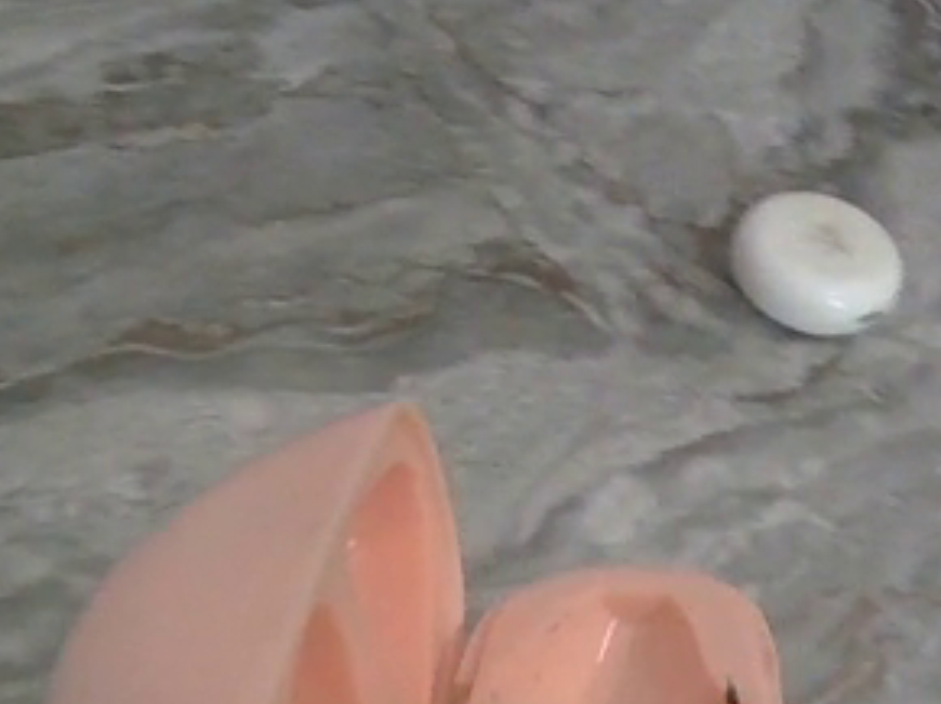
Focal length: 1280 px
<question>Toward which side of the image, left or right, must the white round disc @ (819, 264) move to be horizontally centred?</question>
<answer>left</answer>
<question>Is the white round disc @ (819, 264) too wide to fit between gripper fingers opened all the way to 10 centimetres?</question>
<answer>No.</answer>
